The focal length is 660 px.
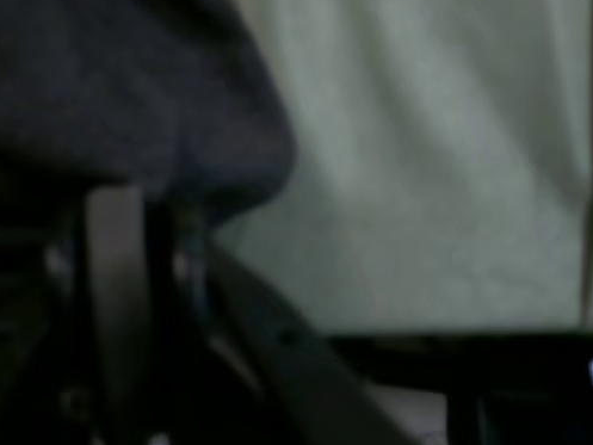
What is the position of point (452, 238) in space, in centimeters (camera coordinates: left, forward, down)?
(-4.4, 20.8, 0.5)

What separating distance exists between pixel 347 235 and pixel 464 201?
0.038 m

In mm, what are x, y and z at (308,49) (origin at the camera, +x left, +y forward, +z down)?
(-2, 203, -50)

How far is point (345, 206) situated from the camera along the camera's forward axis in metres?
0.199

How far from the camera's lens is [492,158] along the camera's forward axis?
0.216 meters

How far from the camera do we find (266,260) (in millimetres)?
189

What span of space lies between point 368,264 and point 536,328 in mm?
55

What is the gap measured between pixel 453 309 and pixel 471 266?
0.046ft

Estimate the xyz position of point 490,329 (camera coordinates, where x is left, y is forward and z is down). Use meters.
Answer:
(-0.055, 0.208, 0.032)

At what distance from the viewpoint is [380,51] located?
8.27 inches

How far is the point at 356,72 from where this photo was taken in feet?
0.678

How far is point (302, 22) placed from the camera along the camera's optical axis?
8.03 inches

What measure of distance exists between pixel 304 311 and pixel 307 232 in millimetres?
23

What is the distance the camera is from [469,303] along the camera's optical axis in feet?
0.676

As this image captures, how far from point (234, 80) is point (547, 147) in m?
0.105

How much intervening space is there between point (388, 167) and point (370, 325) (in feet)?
0.152

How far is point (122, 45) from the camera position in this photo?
16.3cm

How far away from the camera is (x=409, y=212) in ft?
0.671
